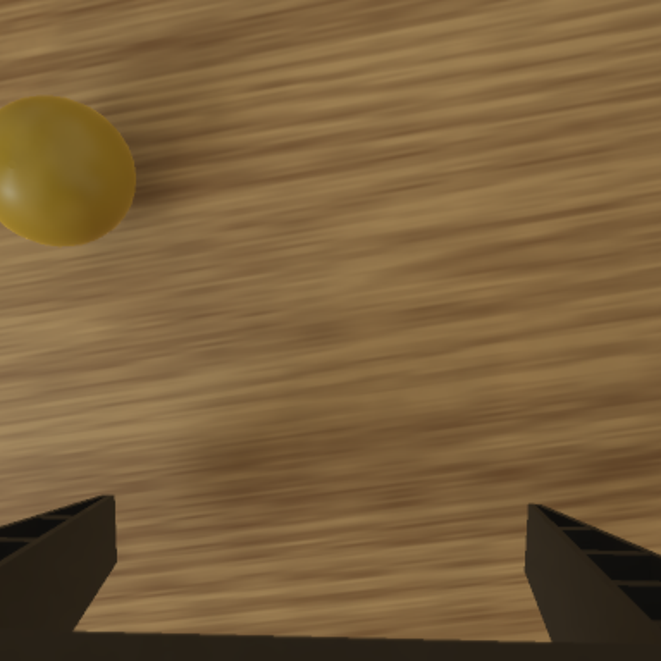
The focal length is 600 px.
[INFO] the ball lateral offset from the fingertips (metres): 0.050 to the left
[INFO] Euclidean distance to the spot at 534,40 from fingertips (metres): 0.124
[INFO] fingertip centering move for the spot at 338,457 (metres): 0.004 to the right, 0.015 up
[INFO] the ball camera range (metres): 0.117
